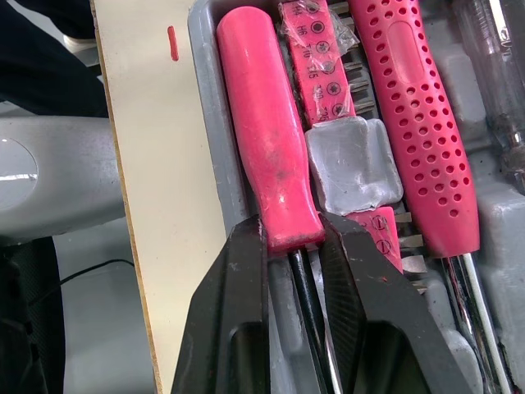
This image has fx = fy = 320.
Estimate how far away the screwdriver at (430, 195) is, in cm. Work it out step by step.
Physical size ~ 2.0 cm
Edges: (407, 202), (472, 183)
Apparent size = sqrt((472 - 407)**2 + (202 - 183)**2) = 68 px
Depth = focal length * physical size / apparent size = 320 * 2.0 / 68 = 9.4 cm
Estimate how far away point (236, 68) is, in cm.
10.2
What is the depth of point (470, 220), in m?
0.096
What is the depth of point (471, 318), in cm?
9.6
